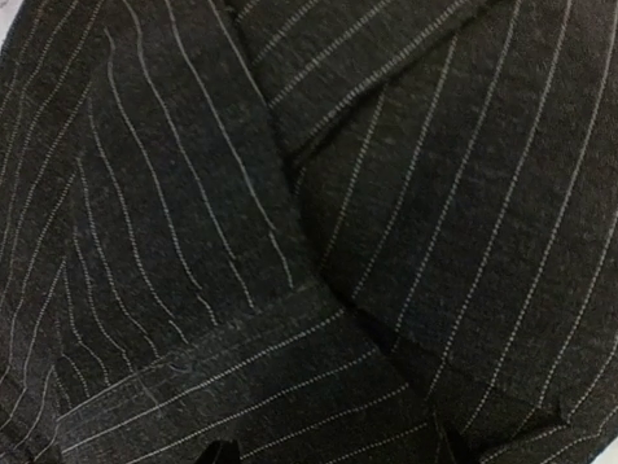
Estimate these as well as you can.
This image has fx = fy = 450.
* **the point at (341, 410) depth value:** 9.7 cm
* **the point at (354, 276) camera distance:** 10.0 cm
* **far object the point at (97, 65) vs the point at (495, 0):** the point at (97, 65)
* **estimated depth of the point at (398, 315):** 9.4 cm
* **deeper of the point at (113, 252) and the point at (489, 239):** the point at (113, 252)
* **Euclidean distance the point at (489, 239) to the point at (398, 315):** 2.5 cm
